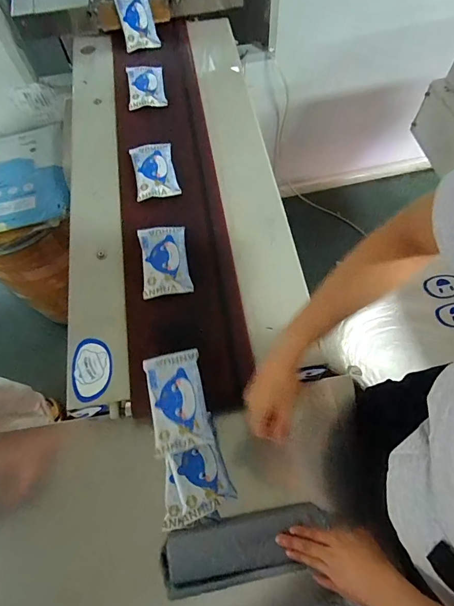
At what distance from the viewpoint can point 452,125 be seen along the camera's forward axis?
3.175 feet

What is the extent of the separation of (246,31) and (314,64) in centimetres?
24.8

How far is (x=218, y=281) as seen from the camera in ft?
2.33

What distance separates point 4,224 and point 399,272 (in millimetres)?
1025

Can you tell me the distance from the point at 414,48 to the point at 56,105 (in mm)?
1217

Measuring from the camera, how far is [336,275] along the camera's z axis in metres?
0.43

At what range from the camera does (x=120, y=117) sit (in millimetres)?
834

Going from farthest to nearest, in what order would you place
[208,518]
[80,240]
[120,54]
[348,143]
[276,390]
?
[348,143] > [120,54] > [80,240] > [208,518] > [276,390]

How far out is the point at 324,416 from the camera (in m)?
0.66

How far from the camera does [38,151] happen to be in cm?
109.8

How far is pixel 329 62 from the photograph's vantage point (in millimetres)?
1197

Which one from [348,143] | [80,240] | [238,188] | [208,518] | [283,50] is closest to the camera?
[208,518]

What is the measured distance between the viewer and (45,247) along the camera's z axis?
3.711 feet

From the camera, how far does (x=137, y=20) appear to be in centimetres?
92.2

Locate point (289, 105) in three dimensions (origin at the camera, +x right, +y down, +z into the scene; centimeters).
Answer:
(23.6, -73.9, 134.4)

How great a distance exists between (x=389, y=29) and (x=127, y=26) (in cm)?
80.9

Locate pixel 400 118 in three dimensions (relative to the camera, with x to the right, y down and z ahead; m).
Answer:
(0.772, -0.818, 1.585)

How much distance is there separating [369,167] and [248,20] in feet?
3.17

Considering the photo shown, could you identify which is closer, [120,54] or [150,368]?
[150,368]

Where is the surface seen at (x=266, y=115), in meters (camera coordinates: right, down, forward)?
(0.152, -0.709, 1.366)

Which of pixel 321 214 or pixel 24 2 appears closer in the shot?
pixel 24 2

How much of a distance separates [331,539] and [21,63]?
133.2cm
